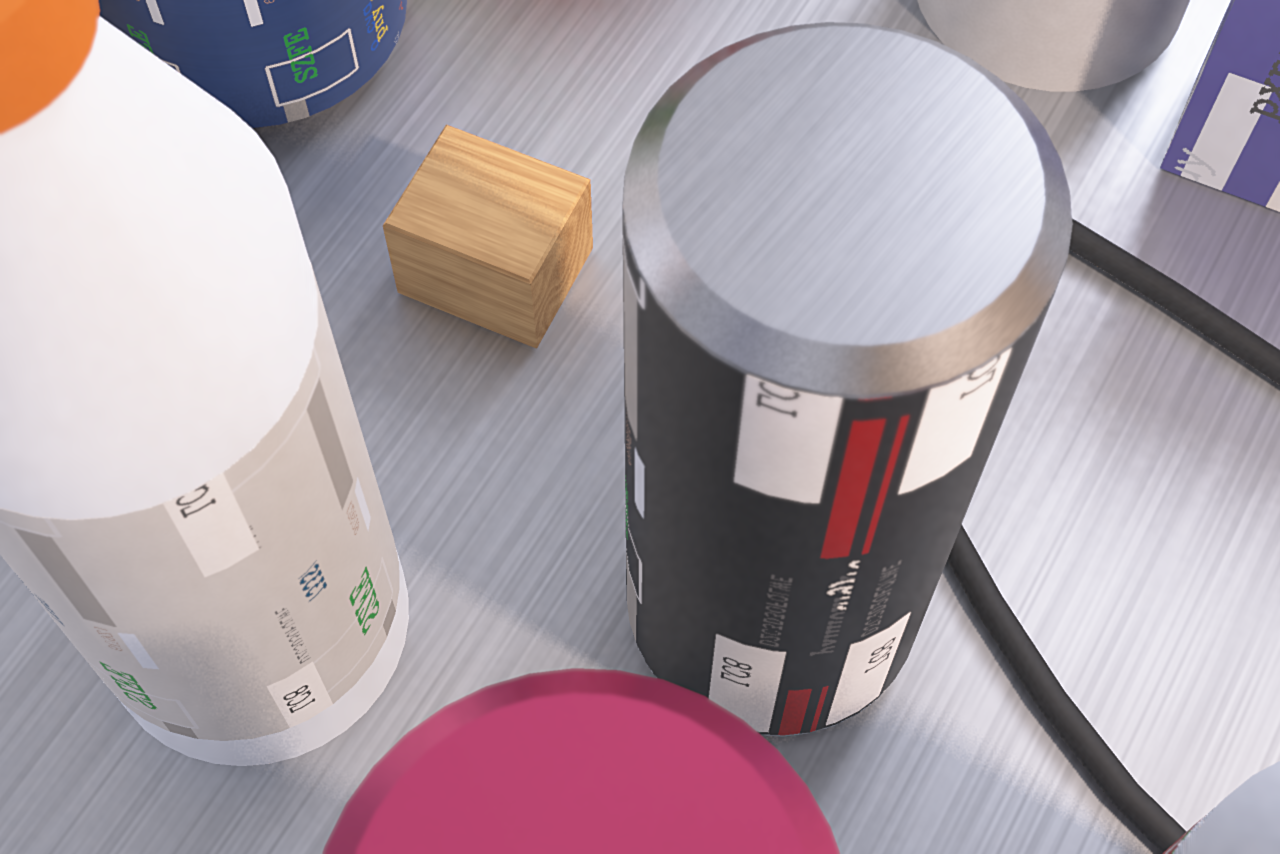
1. the surface at (130, 171) vs the block at (490, 235), which is further away
(A) the surface at (130, 171)
(B) the block at (490, 235)
(B)
2. How far does the can at (820, 353) lie from the point of view of this shot?
(A) 7.7 inches
(B) 14.2 inches
(C) 48.0 inches
(D) 26.1 inches
(A)
3. Compute the depth of the surface at (447, 793) in camera coordinates.
(A) 14.4 inches
(B) 6.8 inches
(C) 3.2 inches
(D) 1.5 inches
(B)
4. Depth of the surface at (256, 787) from the viewer?
(A) 25.3 inches
(B) 12.1 inches
(B)
